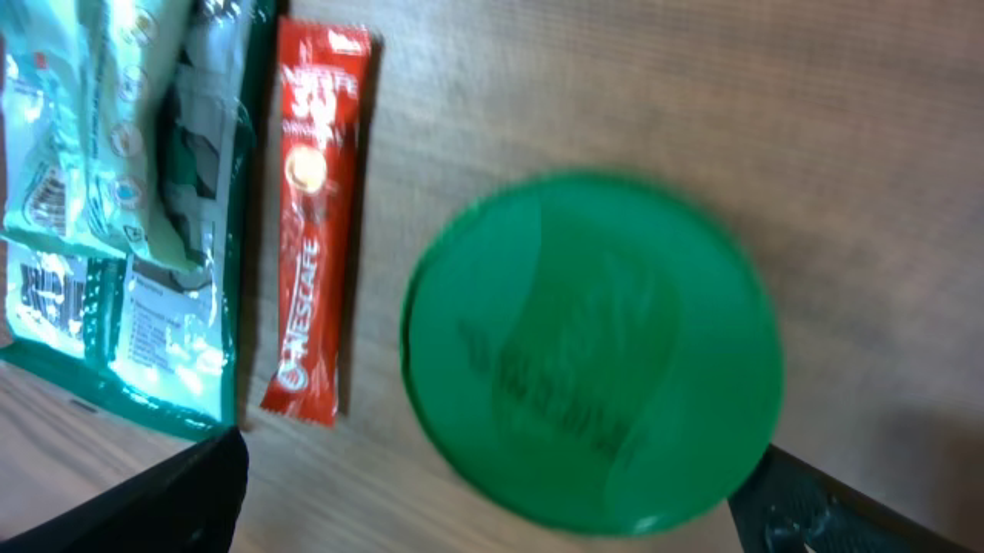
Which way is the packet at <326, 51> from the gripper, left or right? Left
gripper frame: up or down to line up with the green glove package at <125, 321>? Down
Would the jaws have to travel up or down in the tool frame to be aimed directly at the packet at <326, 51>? Up
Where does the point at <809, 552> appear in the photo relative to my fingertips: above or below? Below
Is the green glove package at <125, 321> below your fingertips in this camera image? No
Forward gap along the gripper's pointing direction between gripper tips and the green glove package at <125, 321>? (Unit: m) 0.128 m
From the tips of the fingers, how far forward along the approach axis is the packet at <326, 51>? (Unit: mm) 116 mm
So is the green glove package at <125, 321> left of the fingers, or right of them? Left
